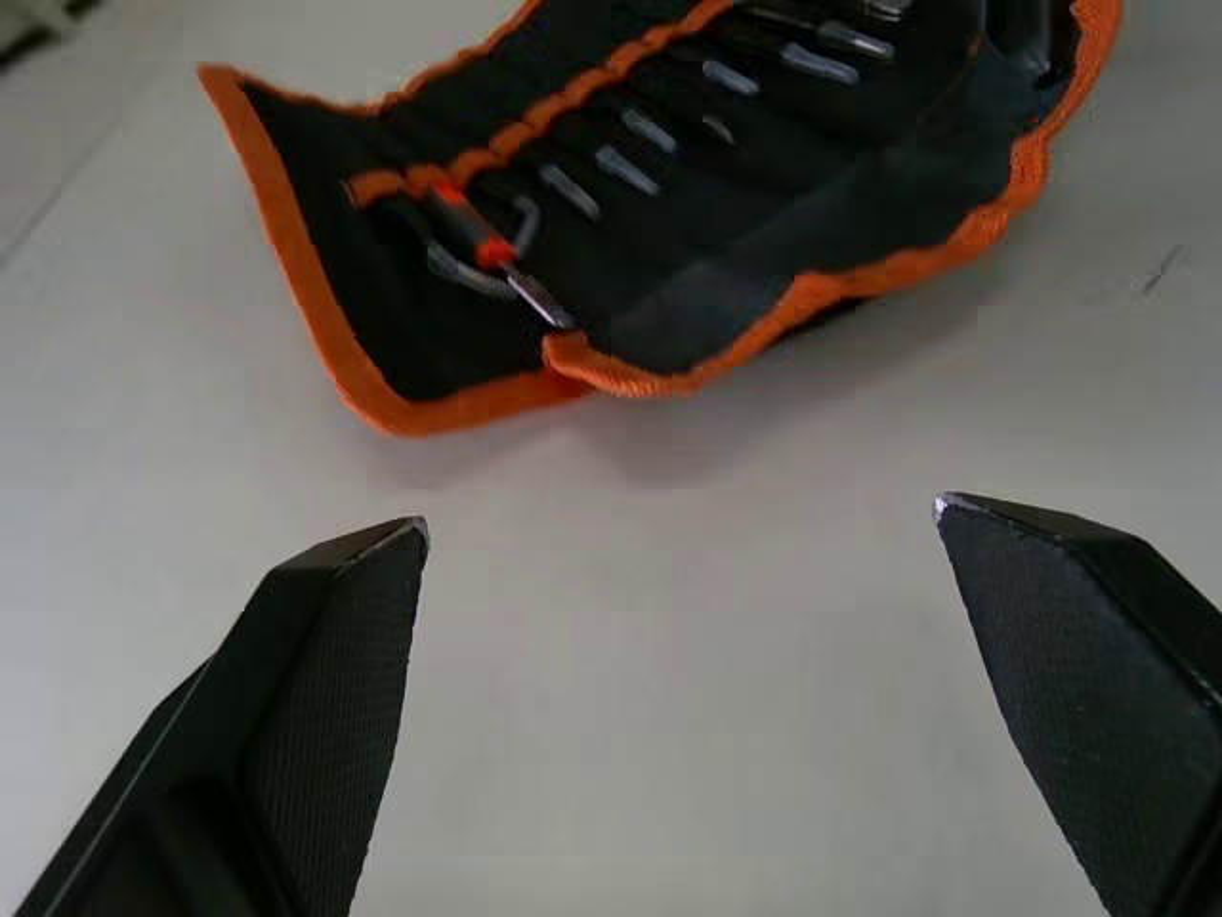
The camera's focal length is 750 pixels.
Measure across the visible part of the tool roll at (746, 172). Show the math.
True size: about 18.2 cm
Edge pixels: (278, 250), (1065, 120)
Size in the image = sqrt((1065 - 278)^2 + (250 - 120)^2) = 798 px
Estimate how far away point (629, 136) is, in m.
0.22
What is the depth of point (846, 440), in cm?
14.4
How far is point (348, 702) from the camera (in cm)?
7.3
